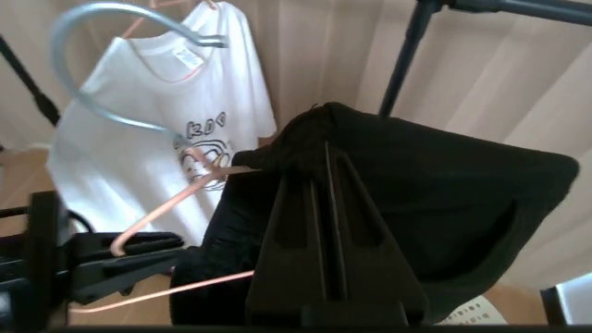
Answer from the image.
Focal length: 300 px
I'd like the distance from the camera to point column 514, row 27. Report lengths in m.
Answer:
~0.539 m.
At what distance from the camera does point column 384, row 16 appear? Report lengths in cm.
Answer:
~62.0 cm.
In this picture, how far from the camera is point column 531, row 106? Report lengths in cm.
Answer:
~65.0 cm.
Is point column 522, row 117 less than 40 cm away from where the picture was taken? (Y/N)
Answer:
N.
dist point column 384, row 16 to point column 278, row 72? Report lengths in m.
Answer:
~0.313 m.
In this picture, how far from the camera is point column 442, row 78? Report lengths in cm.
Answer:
~67.1 cm.
